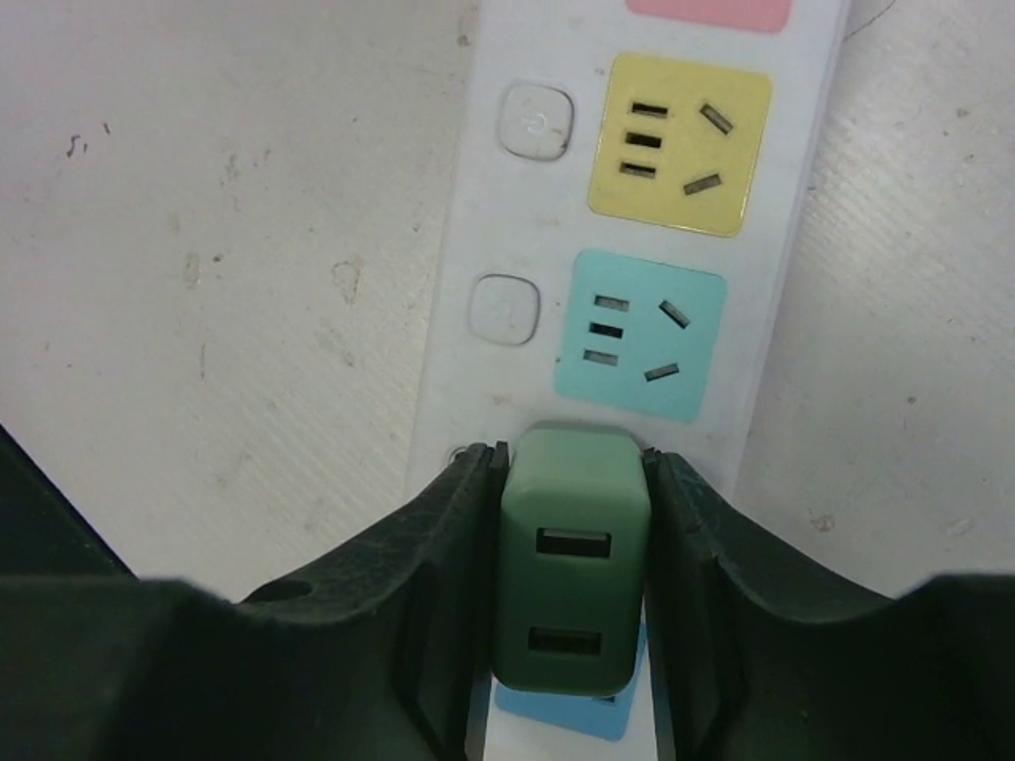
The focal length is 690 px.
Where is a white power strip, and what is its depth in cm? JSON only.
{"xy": [644, 107], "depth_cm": 15.3}
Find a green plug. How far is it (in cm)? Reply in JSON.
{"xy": [574, 492], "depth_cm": 12.4}
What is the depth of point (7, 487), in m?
0.27
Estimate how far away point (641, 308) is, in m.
0.16
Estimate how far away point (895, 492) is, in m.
0.18
